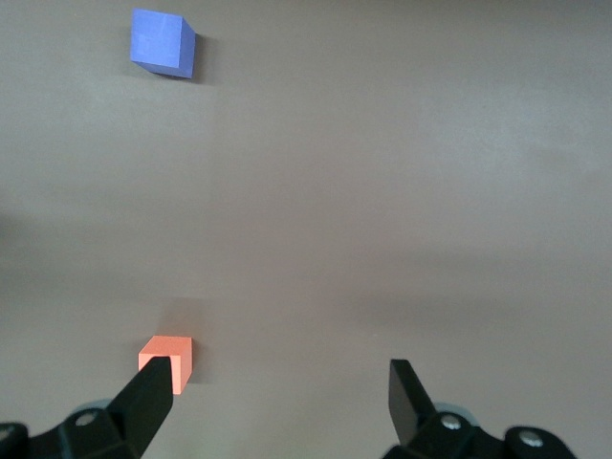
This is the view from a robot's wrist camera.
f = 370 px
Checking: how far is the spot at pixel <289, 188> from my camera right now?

The photo places the spot at pixel <289, 188> at a depth of 55.0 cm.

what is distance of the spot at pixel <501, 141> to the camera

The z-distance from the camera to the spot at pixel <501, 141> is 55.0 cm.

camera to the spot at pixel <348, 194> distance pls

From the viewpoint of this photo, the spot at pixel <348, 194> is 55.6 cm away.

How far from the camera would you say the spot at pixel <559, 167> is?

The range from the camera to the spot at pixel <559, 167> is 56.1 cm.

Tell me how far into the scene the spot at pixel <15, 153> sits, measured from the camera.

The camera is separated from the spot at pixel <15, 153> by 52.5 cm.

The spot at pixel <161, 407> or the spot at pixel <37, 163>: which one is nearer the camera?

Looking at the spot at pixel <161, 407> and the spot at pixel <37, 163>, the camera sits closer to the spot at pixel <161, 407>.

